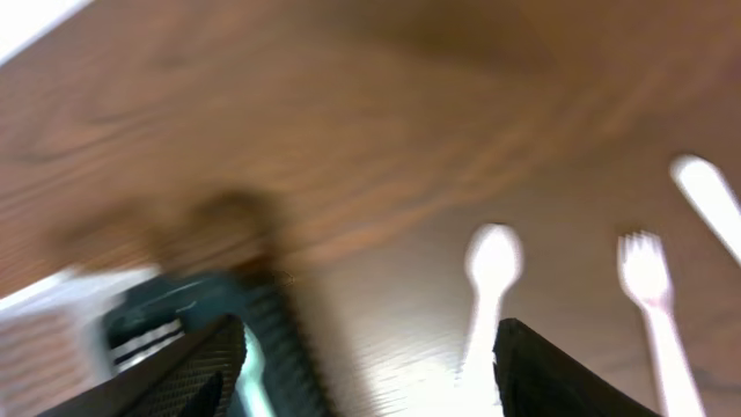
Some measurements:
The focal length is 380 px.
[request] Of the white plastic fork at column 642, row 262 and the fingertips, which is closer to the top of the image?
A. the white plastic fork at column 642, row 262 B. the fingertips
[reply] A.
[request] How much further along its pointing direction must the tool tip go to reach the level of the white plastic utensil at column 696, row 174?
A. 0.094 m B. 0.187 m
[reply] B.
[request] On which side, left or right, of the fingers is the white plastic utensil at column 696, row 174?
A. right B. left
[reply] A.
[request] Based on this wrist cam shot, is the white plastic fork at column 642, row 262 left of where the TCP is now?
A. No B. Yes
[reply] A.
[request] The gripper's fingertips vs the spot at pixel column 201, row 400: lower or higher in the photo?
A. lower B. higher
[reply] B.
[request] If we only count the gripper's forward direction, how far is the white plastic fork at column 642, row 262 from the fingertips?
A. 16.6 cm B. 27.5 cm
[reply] A.
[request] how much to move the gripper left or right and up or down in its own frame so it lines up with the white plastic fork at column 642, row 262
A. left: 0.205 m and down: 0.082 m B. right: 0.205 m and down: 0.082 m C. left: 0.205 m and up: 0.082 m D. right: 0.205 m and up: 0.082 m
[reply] B.
